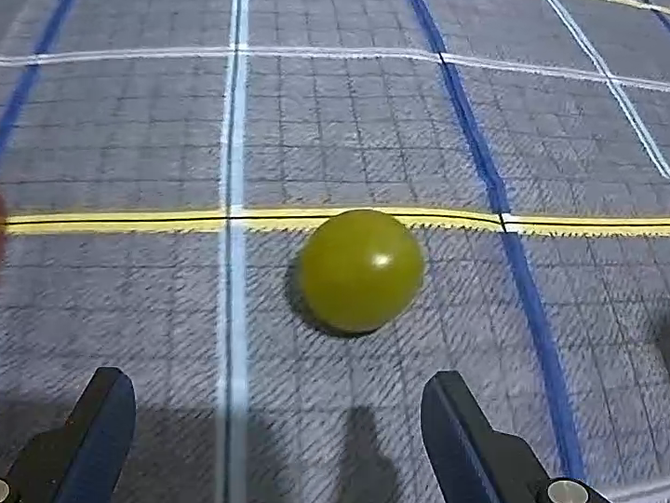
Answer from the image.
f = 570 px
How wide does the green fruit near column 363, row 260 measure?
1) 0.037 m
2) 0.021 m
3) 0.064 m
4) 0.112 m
1
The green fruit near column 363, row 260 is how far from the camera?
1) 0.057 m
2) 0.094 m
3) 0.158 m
3
